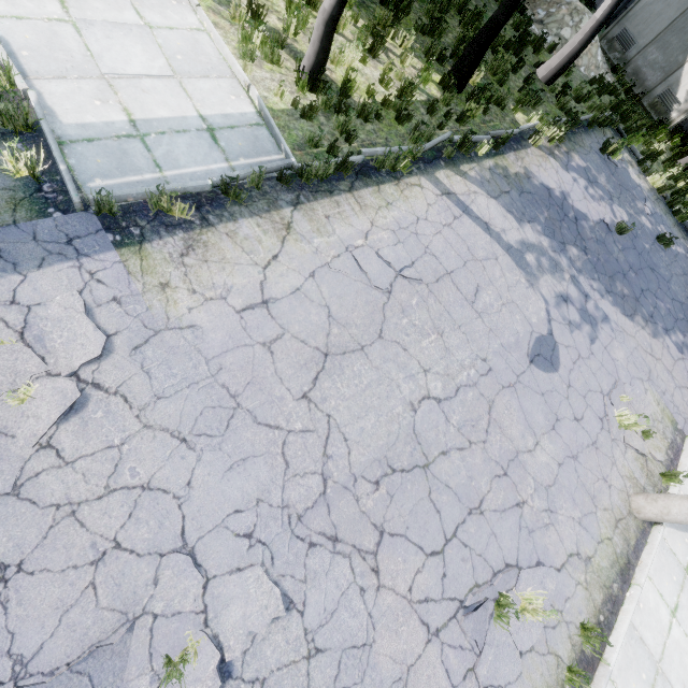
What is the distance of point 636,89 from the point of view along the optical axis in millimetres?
16109

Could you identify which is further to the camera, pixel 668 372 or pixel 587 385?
pixel 668 372

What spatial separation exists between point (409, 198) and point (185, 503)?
6281 millimetres

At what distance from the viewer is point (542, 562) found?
5.29 m

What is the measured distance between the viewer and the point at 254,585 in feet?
11.8

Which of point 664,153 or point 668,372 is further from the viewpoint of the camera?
point 664,153

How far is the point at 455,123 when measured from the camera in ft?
27.8

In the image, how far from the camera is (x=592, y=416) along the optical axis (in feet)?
23.0

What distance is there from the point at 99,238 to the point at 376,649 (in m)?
5.78

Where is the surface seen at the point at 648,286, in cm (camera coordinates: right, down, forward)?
(898, -170, 1014)

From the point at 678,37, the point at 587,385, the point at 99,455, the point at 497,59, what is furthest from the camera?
the point at 678,37

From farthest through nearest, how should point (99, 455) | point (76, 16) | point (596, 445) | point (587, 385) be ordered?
1. point (587, 385)
2. point (596, 445)
3. point (76, 16)
4. point (99, 455)

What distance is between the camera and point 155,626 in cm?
320

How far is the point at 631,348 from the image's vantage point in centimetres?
854

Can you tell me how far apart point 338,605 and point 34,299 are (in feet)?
15.4

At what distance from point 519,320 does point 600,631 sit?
504 centimetres

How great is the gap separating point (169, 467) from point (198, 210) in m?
3.36

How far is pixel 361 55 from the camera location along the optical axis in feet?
23.9

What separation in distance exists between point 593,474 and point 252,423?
6.41 m

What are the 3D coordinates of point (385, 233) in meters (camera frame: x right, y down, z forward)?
(0.74, -1.98, 6.18)

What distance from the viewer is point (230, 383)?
13.8 feet

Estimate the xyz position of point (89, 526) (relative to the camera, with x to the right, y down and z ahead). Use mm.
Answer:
(-2389, 1712, 3232)

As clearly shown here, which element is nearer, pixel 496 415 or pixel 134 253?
pixel 134 253
